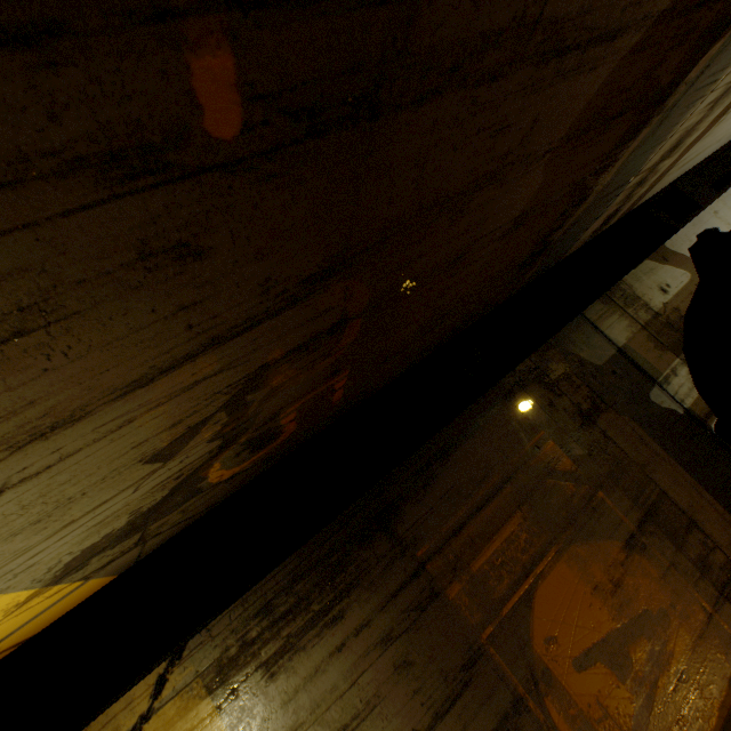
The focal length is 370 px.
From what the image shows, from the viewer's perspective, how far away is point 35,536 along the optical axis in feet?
3.40

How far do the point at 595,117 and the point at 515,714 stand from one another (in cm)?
303

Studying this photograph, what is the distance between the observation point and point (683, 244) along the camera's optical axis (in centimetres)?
425

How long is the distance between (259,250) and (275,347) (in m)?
0.41

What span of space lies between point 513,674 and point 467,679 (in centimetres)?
29

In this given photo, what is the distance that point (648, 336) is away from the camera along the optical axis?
3.55 m

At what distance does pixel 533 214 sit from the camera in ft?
5.73

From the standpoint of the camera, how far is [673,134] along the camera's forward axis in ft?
7.80

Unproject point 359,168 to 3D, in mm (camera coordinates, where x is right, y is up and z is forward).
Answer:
(-13, 393, 729)

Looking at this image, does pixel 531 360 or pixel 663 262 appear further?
pixel 663 262

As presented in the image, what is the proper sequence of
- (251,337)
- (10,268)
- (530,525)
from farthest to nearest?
(530,525) → (251,337) → (10,268)

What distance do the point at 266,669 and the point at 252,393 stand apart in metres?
1.80

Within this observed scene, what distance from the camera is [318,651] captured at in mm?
2109

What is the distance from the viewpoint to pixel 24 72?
34 centimetres

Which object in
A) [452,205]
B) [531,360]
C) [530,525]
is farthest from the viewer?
[531,360]

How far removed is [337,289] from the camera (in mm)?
1062

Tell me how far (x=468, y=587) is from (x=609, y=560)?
1.07 meters

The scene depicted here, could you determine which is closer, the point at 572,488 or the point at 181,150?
the point at 181,150

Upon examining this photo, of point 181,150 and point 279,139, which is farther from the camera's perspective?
point 279,139

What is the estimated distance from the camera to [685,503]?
9.36ft

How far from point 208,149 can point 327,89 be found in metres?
0.20

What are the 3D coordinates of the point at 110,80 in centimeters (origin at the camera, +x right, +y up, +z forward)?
(-27, 30, 38)

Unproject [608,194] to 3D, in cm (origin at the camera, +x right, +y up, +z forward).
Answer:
(168, 118, 253)
